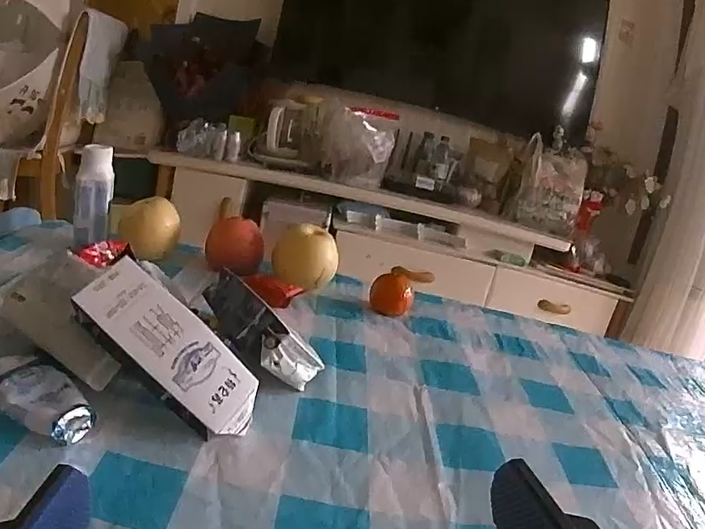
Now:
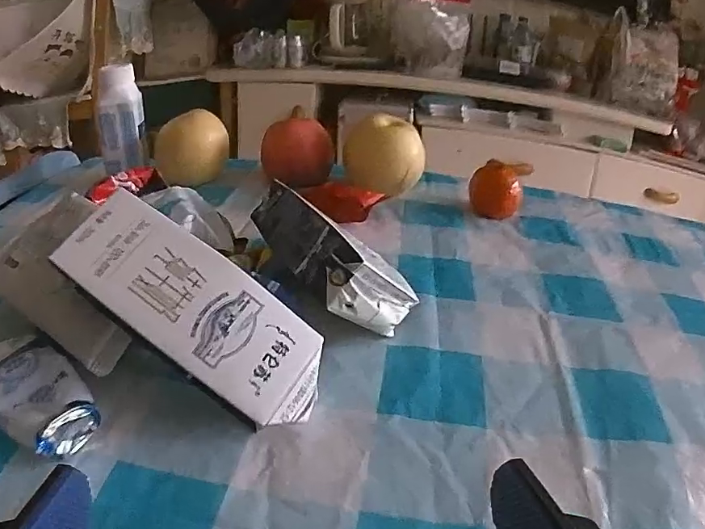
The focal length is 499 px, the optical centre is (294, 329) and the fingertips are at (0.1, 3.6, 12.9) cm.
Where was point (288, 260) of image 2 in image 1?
[232, 328]
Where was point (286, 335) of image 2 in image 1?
[234, 376]
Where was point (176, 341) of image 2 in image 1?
[161, 370]
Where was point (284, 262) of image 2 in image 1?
[228, 329]
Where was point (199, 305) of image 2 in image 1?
[178, 348]
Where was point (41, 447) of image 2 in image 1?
[55, 432]
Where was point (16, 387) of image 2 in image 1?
[29, 389]
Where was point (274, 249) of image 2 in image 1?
[221, 320]
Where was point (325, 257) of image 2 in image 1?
[261, 328]
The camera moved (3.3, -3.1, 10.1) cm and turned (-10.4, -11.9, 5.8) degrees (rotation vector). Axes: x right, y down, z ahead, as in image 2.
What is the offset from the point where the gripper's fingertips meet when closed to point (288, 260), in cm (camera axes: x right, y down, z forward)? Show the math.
Match in image 1: (232, 328)
Lens distortion: small
Without the rotation = (232, 328) rotated by (10.4, 11.9, -5.8) degrees = (332, 238)
Shift in x = 332 − 288 = 44 px
Pixels from centre = 332 − 294 = 38 px
Depth = (focal length × move right − pixels from centre × move ahead) / shift = (499 × 3.3 − 38 × 10.1) / 44 = (1646.7 − 383.8) / 44 = 1262.9 / 44 = 28.7 cm
Right of the camera = (x − centre x) × depth / focal length = (288 − 294) × 28.7 / 499 = -0.3 cm
Down from the camera = (y − centre y) × depth / focal length = (260 − 329) × 28.7 / 499 = -4.0 cm
From the fingertips = (right, down, depth) − fingertips = (-0.3, -4.0, 28.7) − (0.1, 3.6, 12.9) = (-0.4, -7.6, 15.8) cm
Between the fingers? no
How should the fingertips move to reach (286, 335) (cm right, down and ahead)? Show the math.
Match in image 1: (234, 376)
Lens distortion: small
Without the rotation = (234, 376) rotated by (10.4, 11.9, -5.8) degrees = (339, 286)
Shift in x = 339 − 286 = 53 px
Pixels from centre = 339 − 294 = 45 px
Depth = (focal length × move right − pixels from centre × move ahead) / shift = (499 × 3.3 − 45 × 10.1) / 53 = (1646.7 − 454.5) / 53 = 1192.2 / 53 = 22.5 cm
Right of the camera = (x − centre x) × depth / focal length = (286 − 294) × 22.5 / 499 = -0.4 cm
Down from the camera = (y − centre y) × depth / focal length = (335 − 329) × 22.5 / 499 = 0.3 cm
From the fingertips = (right, down, depth) − fingertips = (-0.4, 0.3, 22.5) − (0.1, 3.6, 12.9) = (-0.5, -3.3, 9.6) cm
Between the fingers? no
